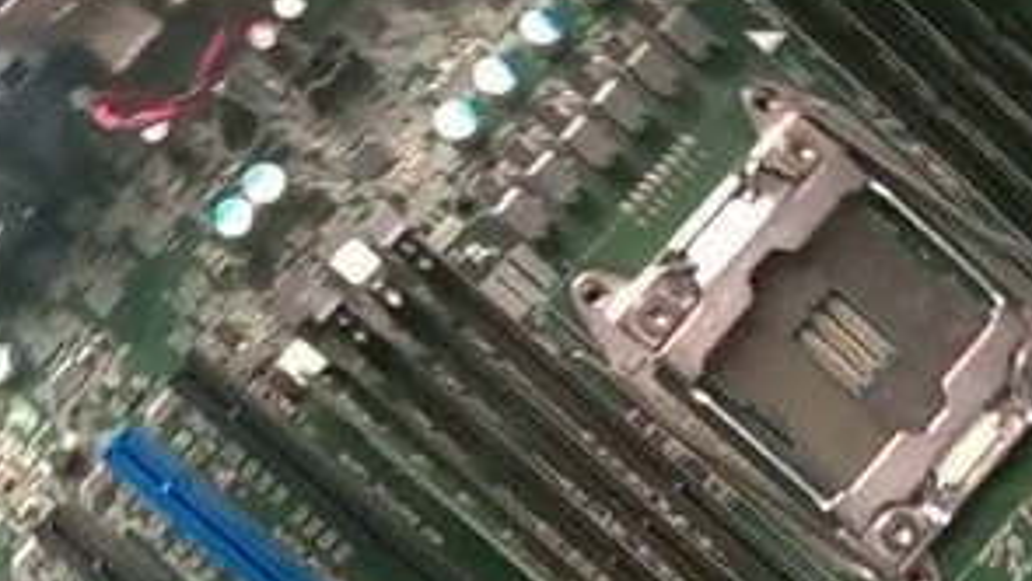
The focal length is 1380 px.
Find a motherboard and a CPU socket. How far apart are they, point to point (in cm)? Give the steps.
Motherboard: pixel (683, 362), depth ≈ 28.9 cm
CPU socket: pixel (816, 327), depth ≈ 29.9 cm
Gap across the image ≈ 3.0 cm
Depth gap = 29.9 − 28.9 = 1.0 cm
Total distance = √(gap across the image² + depth gap²) = √(3.0² + 1.0²) = 3.2 cm
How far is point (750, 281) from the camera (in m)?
0.296
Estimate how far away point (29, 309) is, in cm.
28.6
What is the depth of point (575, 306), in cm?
29.6
